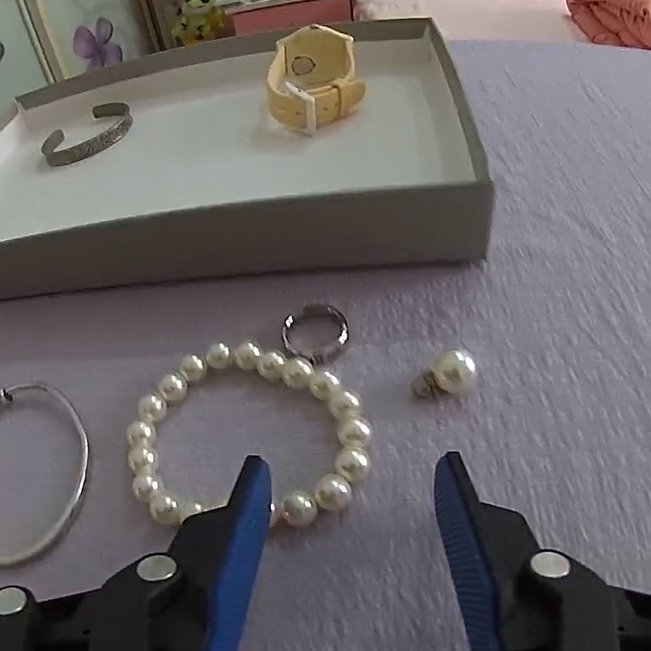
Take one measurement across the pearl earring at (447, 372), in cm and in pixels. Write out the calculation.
True size ≈ 1.7 cm
Opposite edges: (419, 375), (477, 370)
Size in pixels = sqrt((477 - 419)^2 + (375 - 370)^2) = 58 px
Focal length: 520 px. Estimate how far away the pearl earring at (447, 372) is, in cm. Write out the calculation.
Distance = focal length * true size / size in pixels = 520 * 1.7 / 58 = 15.2 cm
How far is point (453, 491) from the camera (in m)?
0.103
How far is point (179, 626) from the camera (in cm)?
6.7
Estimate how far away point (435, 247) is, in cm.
17.4
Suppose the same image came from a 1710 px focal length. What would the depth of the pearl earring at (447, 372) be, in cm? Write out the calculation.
Distance = focal length * true size / size in pixels = 1710 * 1.7 / 58 = 50.1 cm
